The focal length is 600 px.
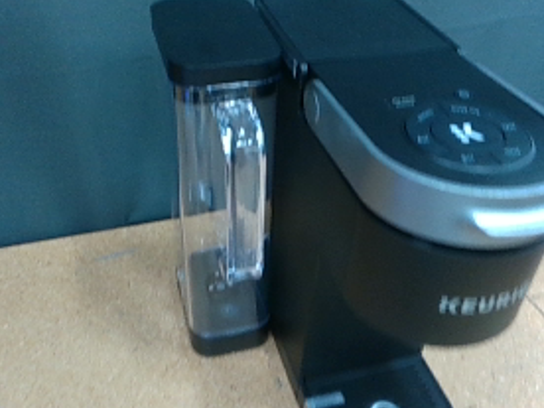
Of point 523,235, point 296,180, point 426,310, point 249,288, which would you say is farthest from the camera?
point 249,288

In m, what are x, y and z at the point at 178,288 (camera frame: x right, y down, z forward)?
(-0.099, 0.089, 0.638)

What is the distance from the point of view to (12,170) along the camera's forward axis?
25.41 inches

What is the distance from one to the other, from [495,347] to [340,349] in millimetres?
186

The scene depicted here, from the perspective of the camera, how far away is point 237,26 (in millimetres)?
429

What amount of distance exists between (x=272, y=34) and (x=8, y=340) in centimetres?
38.4

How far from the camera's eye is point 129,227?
70.9 centimetres

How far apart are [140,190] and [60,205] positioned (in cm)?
9.0

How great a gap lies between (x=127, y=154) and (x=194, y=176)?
0.263 m

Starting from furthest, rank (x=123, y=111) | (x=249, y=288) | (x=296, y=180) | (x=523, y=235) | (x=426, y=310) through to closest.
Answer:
(x=123, y=111)
(x=249, y=288)
(x=296, y=180)
(x=426, y=310)
(x=523, y=235)

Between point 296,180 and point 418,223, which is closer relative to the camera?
point 418,223

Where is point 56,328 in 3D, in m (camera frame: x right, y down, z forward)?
(-0.210, 0.121, 0.595)

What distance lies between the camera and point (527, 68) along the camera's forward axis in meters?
0.798

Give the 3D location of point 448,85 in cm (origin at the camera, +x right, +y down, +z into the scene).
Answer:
(10.9, -7.3, 37.1)

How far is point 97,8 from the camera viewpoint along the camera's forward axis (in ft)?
1.902

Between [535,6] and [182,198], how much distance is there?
1.793ft

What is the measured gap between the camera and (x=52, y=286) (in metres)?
0.635

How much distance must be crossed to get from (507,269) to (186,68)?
0.224m

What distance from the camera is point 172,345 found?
0.582 metres

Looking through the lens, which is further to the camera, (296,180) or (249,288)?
(249,288)

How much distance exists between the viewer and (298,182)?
1.396 feet

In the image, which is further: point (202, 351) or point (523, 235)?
point (202, 351)

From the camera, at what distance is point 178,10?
1.466ft
